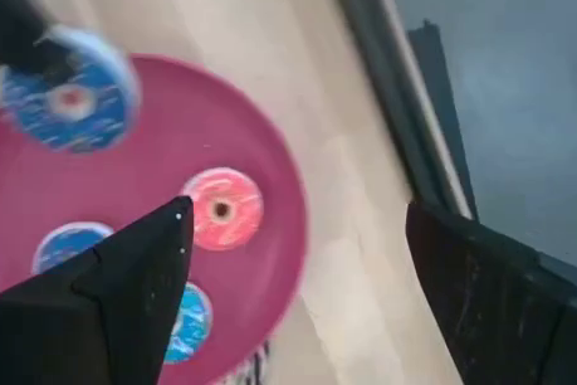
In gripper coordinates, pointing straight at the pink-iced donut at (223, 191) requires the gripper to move down.
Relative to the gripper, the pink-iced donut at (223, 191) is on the left.
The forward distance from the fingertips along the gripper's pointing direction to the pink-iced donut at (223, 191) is 12.3 centimeters.
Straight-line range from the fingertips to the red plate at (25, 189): 18.9 centimeters.
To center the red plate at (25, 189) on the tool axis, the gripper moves 14.6 centimeters to the left and 4.1 centimeters down.
